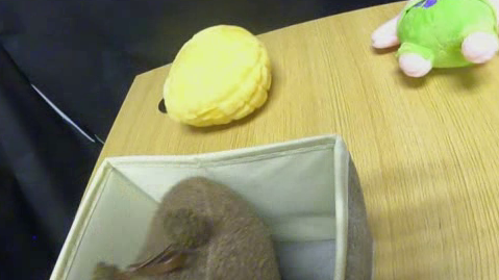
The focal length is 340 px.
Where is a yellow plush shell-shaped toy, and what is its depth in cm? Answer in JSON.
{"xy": [217, 73], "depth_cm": 42.2}
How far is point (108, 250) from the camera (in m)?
0.26
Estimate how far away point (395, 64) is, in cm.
41.7
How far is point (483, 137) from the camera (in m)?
0.30
